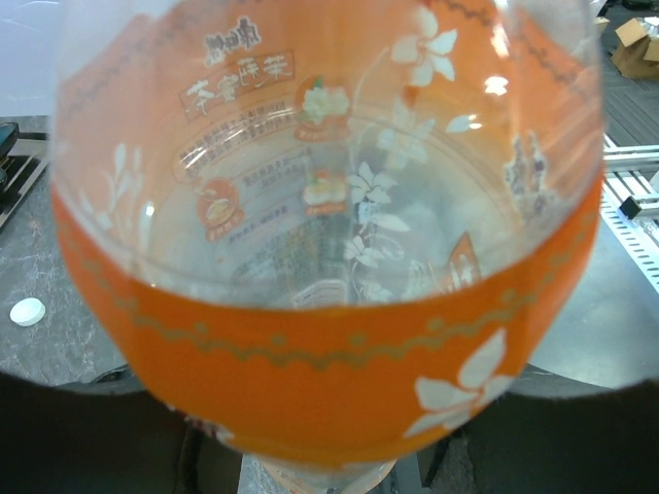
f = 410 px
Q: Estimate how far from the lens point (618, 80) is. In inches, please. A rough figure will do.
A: 90
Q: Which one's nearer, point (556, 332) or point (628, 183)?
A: point (556, 332)
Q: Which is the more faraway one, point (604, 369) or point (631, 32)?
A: point (631, 32)
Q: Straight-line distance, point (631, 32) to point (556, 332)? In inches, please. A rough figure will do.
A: 106
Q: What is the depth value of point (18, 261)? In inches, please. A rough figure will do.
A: 21
